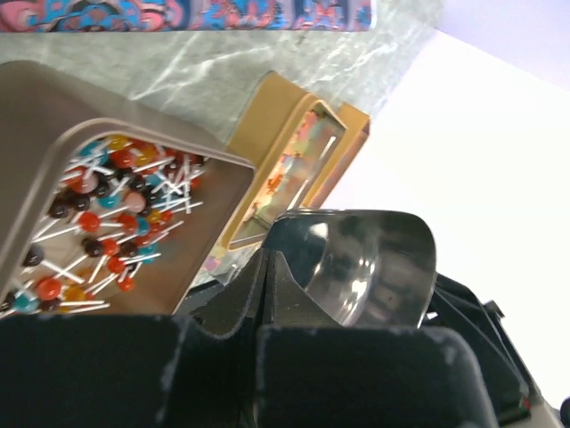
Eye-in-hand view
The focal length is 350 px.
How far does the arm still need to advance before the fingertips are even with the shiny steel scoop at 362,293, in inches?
0.7

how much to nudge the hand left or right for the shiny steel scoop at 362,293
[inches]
right by 2.1

